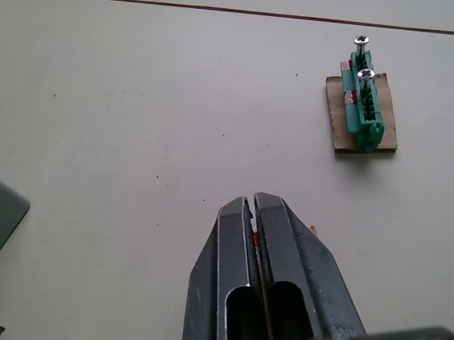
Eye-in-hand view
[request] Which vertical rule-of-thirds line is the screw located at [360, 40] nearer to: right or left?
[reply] Right
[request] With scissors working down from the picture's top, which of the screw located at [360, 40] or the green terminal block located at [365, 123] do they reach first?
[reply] The screw
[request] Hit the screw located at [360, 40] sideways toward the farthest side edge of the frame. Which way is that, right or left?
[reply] Left
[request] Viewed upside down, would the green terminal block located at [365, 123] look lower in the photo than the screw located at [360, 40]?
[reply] No
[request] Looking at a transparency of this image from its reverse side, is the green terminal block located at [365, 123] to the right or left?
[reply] Left
